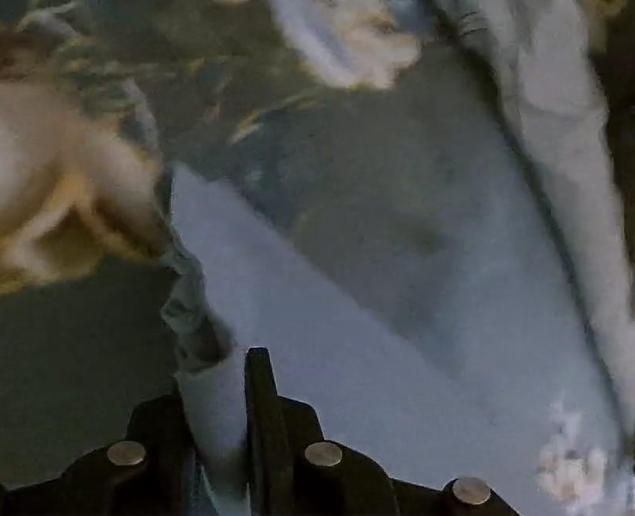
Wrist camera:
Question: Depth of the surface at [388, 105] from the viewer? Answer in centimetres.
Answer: 23.7 centimetres

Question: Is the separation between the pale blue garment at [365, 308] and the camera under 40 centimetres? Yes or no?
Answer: yes

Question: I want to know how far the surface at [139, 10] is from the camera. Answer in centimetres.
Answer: 15.1 centimetres

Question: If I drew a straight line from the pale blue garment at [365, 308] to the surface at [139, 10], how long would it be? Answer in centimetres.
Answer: 14.9 centimetres

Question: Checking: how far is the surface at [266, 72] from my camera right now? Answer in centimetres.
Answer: 18.6 centimetres

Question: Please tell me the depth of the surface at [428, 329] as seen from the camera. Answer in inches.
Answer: 9.2 inches

